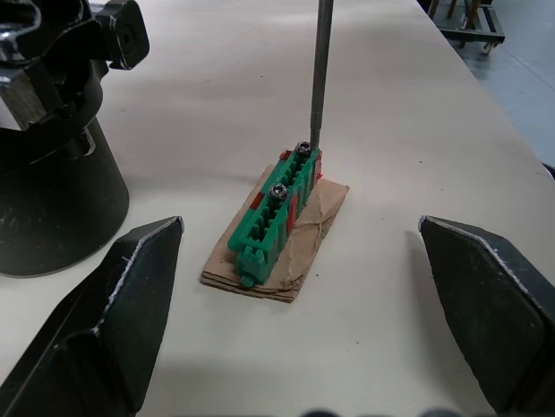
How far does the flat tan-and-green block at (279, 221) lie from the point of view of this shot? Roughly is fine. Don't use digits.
Four inches.

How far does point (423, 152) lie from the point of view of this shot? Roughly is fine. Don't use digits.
Five inches.

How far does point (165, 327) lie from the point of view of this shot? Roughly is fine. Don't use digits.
Three inches.

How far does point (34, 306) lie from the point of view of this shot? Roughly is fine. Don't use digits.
Four inches.

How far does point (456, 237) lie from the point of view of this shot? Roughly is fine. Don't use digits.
Three inches.

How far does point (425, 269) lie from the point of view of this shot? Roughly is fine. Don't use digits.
Four inches.

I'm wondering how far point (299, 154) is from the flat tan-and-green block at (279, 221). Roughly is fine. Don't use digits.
One inch.

